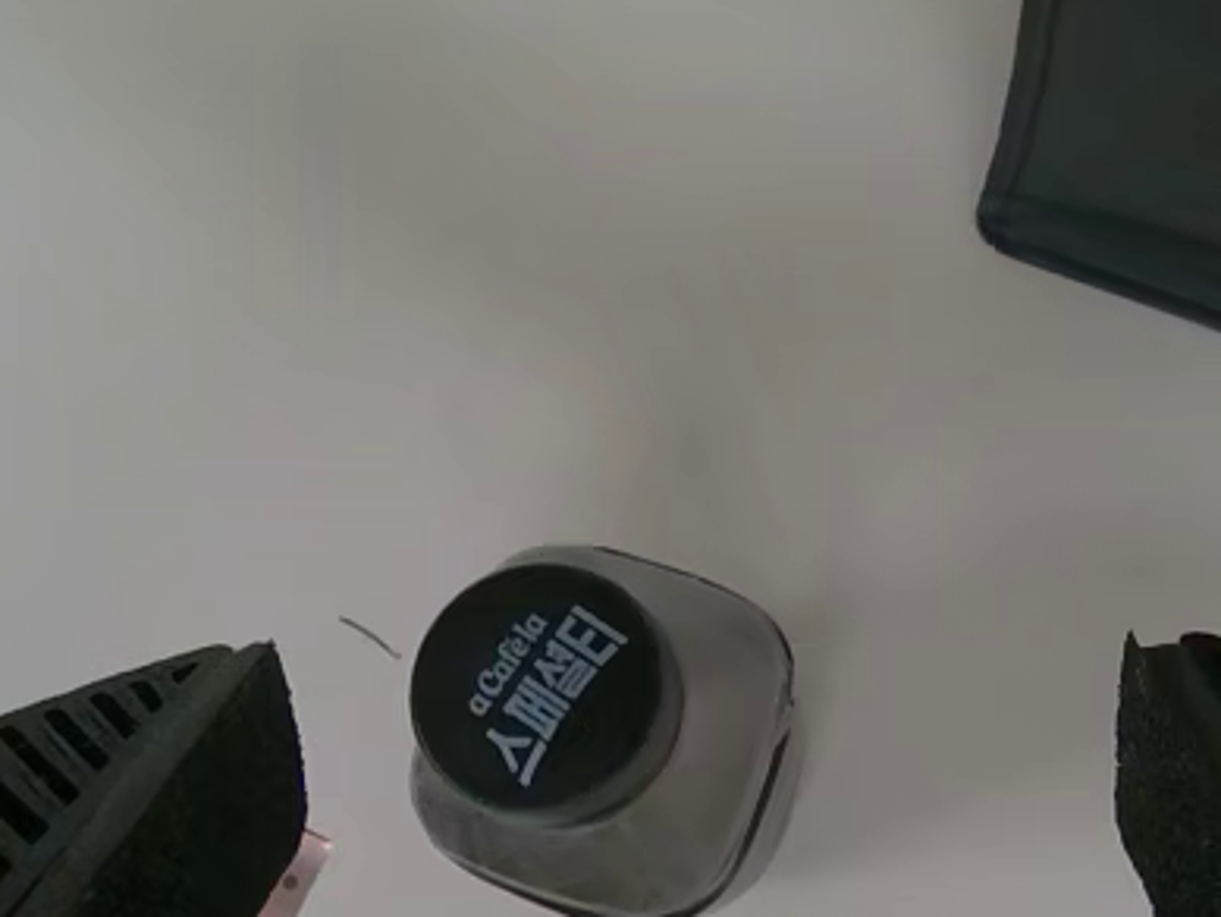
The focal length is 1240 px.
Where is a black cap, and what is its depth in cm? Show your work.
Position in the image: (547, 692)
Opposite edges: (412, 694), (679, 694)
Span in the image = 679 − 412 = 267 px
Physical span ≈ 4.0 cm
Distance = focal length × physical span ÷ span in the image = 1240 × 4.0 ÷ 267 = 18.6 cm
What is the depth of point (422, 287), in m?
0.382
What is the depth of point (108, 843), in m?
0.084
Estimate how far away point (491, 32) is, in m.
0.404
